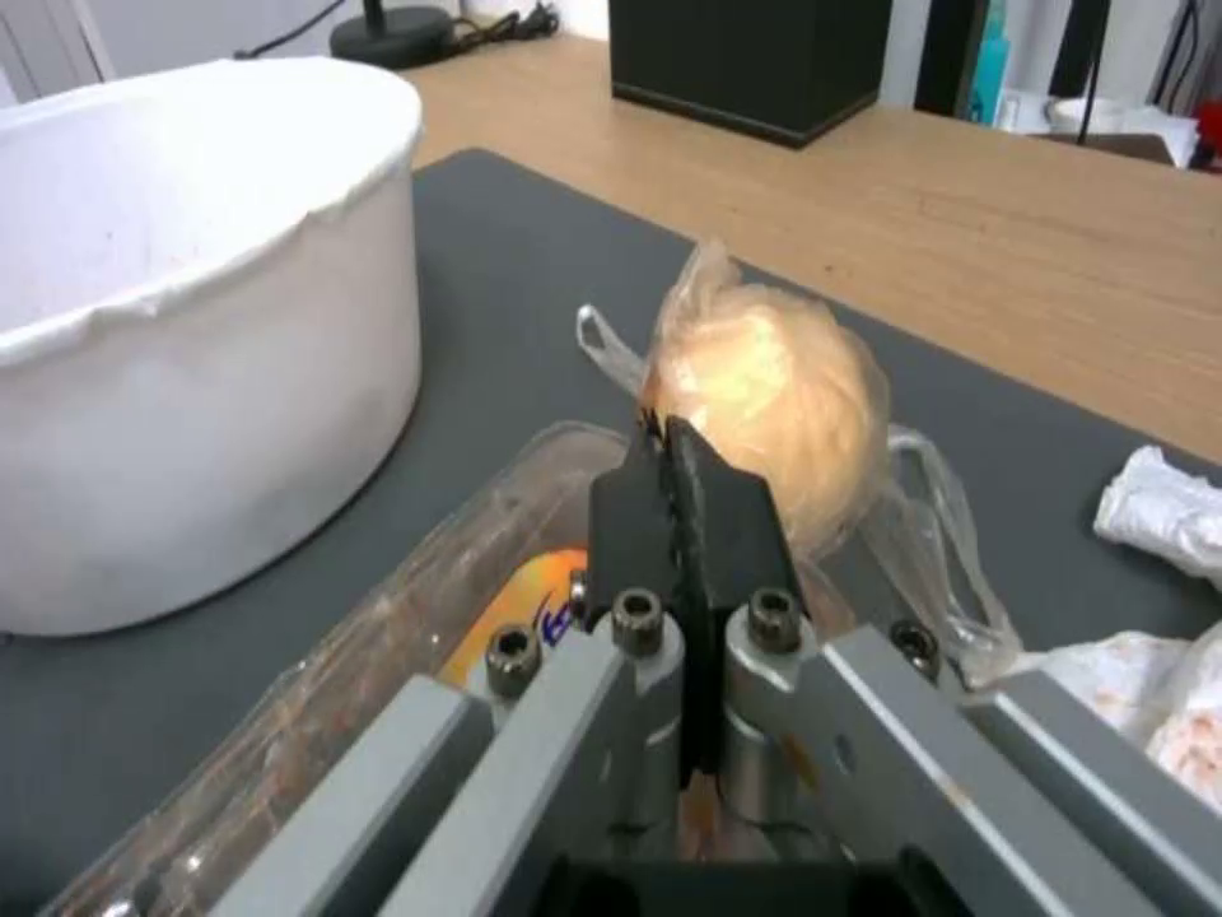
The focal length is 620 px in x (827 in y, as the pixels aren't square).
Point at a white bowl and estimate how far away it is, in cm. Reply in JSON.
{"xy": [210, 320], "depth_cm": 17.0}
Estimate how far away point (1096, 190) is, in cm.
37.1
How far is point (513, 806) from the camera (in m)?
0.060
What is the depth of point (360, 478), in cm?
24.2
